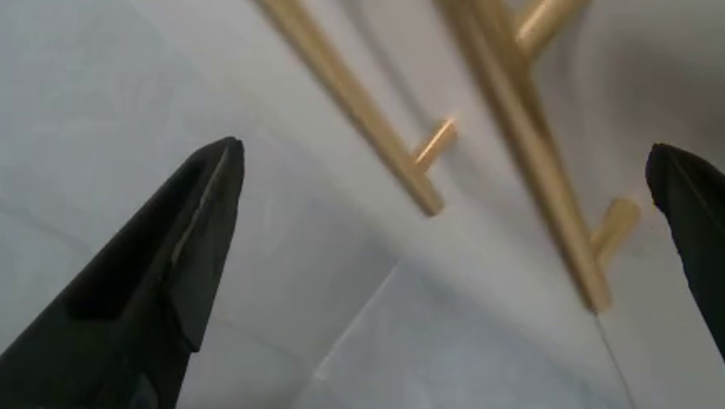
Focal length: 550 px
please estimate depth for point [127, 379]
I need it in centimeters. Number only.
8.0
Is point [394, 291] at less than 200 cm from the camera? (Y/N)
Y
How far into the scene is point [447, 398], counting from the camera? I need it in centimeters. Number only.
76.6
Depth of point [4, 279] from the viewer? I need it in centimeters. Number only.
53.8
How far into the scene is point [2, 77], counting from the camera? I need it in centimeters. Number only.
45.9
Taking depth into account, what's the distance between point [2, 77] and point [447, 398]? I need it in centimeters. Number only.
63.3
